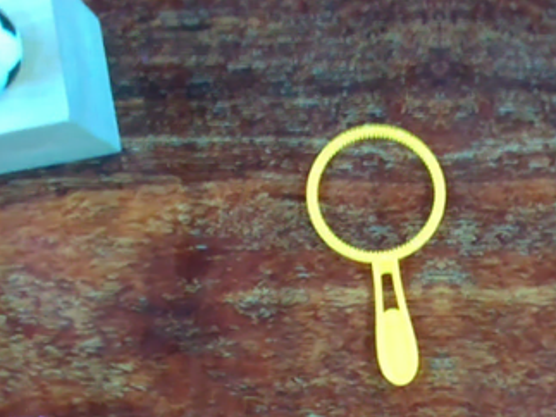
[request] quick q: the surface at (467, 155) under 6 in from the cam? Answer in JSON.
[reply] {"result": false}
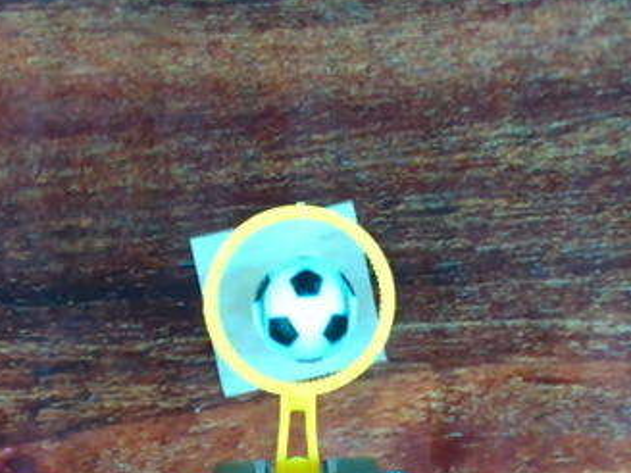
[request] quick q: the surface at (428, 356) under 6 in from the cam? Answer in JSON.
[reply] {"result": false}
